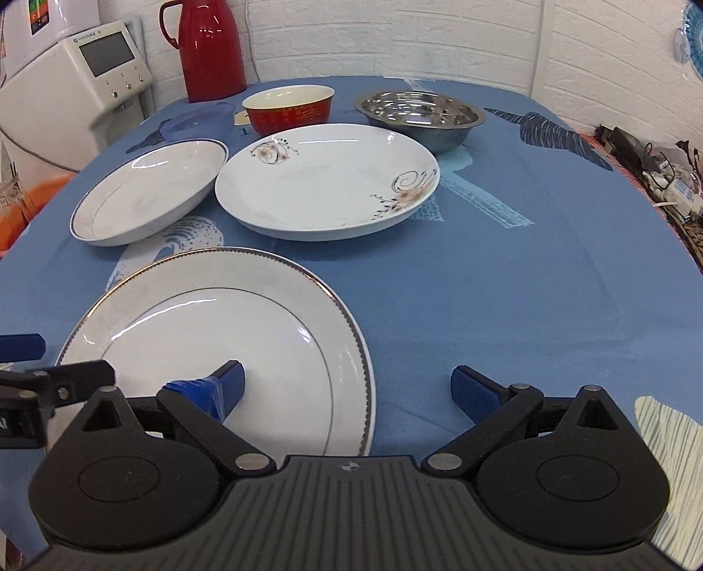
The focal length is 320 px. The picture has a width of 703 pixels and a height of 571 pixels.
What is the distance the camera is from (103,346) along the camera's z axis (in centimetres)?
15.5

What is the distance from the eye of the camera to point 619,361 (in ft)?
0.510

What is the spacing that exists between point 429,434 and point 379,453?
0.99 inches

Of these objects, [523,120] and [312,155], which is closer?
[312,155]

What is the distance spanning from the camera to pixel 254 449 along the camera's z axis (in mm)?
60

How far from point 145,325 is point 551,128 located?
0.619 m

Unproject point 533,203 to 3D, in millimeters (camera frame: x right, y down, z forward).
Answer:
(173, -78, 270)

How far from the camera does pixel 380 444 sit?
0.454ft

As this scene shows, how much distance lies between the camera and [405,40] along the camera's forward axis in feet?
1.893

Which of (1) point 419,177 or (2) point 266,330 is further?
(1) point 419,177

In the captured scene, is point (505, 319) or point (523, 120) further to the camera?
point (523, 120)

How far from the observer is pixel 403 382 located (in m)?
0.160

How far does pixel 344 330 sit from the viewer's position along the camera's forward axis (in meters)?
0.150

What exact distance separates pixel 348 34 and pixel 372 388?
0.749 m

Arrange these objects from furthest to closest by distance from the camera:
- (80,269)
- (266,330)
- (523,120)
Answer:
(523,120) > (80,269) > (266,330)

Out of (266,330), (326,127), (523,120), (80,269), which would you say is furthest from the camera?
(523,120)

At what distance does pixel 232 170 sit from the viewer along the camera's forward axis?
26.1 cm

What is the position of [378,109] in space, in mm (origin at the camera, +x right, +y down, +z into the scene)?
(33, -208, 347)

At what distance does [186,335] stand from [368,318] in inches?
4.14

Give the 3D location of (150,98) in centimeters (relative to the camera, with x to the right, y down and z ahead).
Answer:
(-53.9, -50.5, 65.4)

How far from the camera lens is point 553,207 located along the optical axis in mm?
266

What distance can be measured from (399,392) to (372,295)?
0.064 meters

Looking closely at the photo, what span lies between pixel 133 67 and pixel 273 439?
865 millimetres
